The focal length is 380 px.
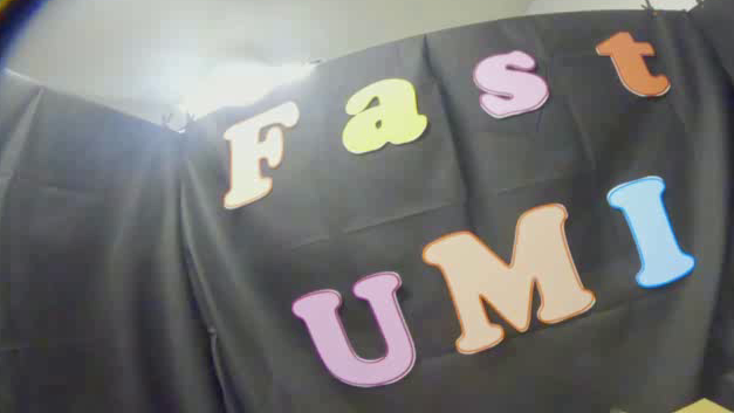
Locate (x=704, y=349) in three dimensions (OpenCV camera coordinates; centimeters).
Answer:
(78.7, 38.6, 59.2)

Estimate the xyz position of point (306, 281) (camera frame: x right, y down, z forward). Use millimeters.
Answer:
(-159, 201, 939)

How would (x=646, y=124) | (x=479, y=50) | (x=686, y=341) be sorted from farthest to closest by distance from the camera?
(x=479, y=50) > (x=646, y=124) > (x=686, y=341)

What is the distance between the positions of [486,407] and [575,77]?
1.002m

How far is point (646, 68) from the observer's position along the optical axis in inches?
32.41

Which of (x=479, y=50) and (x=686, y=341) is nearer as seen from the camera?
(x=686, y=341)

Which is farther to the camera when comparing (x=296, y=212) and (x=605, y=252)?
(x=296, y=212)

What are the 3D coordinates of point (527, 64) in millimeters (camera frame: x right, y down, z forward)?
(381, -451, 906)

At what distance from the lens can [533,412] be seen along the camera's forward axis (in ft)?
2.348

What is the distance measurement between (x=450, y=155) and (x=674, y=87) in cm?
69.2

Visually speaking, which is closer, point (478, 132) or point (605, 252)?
point (605, 252)

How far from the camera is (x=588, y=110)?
0.836 meters

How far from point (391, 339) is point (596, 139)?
0.750 meters

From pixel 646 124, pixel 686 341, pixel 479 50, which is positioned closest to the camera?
pixel 686 341

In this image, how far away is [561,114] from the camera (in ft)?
2.801

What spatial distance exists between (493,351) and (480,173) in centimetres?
47.8

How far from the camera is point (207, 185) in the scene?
3.608 feet

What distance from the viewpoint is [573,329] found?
0.733 metres

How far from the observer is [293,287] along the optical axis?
3.111 ft

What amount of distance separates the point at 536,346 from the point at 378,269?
422 millimetres

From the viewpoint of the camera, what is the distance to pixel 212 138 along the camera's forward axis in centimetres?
113.4

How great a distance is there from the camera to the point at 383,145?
949 millimetres

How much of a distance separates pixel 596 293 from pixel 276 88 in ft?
3.593
